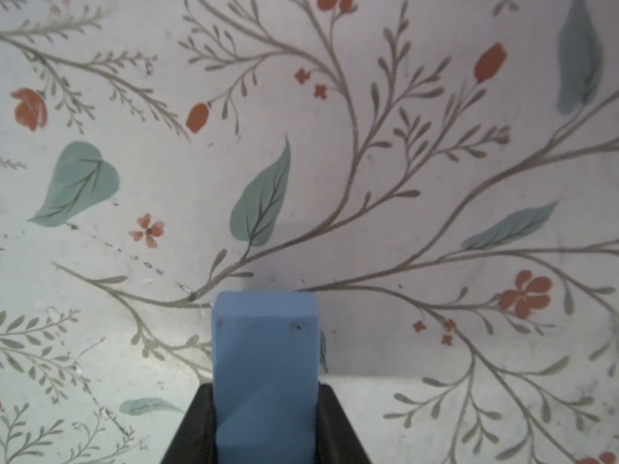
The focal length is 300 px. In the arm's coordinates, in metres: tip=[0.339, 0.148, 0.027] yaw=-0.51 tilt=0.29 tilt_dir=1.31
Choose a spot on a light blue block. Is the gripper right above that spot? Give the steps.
Light blue block: pixel (265, 341)
Going straight down, the gripper lands at: (263, 402)
Error right in the picture: about 0.002 m
Error up in the picture: about 0.027 m
Picture right, in the arm's axes = (cos(yaw), sin(yaw)) = (cos(-0.51), sin(-0.51)) = (0.873, -0.488)
Picture up, in the arm's axes = (-sin(yaw), cos(yaw)) = (0.488, 0.873)
Move = error right * picture right + error up * picture up = 0.002 * (0.873, -0.488) + 0.027 * (0.488, 0.873) = (0.015, 0.023) m
New position = tip + move = (0.339, 0.148) + (0.015, 0.023) = (0.354, 0.171) m
Length of the move = sqrt(0.015^2 + 0.023^2) = 0.027 m
Lined up (within 0.02 m)? 0.027 >= 0.02, so no
